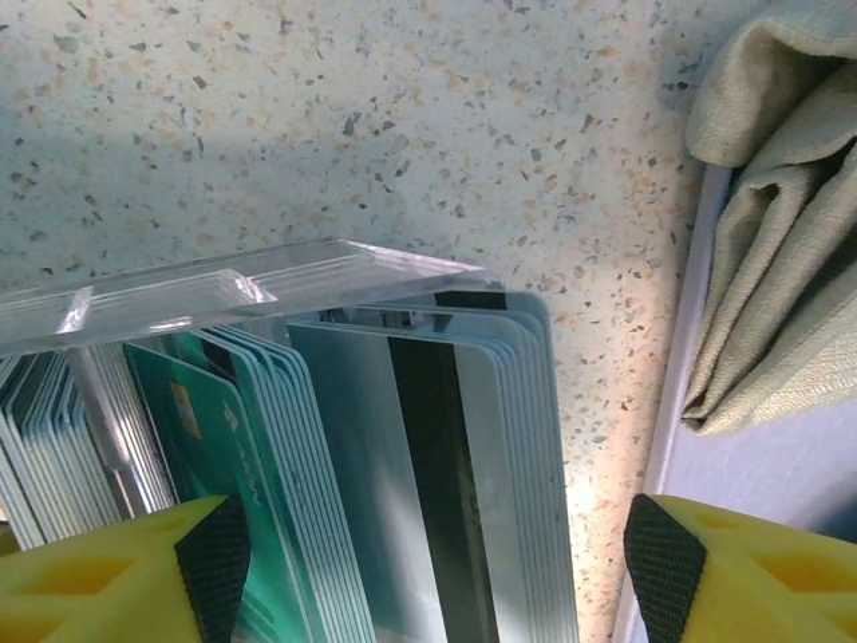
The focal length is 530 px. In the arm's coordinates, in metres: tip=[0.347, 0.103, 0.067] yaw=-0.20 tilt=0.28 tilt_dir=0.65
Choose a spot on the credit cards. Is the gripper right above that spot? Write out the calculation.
Credit cards: pixel (401, 481)
Going straight down, the gripper lands at: (438, 521)
Gap right in the image ≈ -0.007 m
Gap up in the image ≈ 0.011 m
Image right, in the arm's axes = (cos(yaw), sin(yaw)) = (cos(-0.20), sin(-0.20)) = (0.980, -0.199)
Image up, in the arm's axes = (-sin(yaw), cos(yaw)) = (0.199, 0.980)
Move = gap right * image right + gap up * image up = -0.007 * (0.980, -0.199) + 0.011 * (0.199, 0.980) = (-0.005, 0.012) m
Target = tip + move = (0.347, 0.103) + (-0.005, 0.012) = (0.342, 0.115) m
Distance to move = sqrt((-0.005)^2 + 0.012^2) = 0.013 m
Lined up (within 0.02 m)? 0.013 < 0.02, so yes
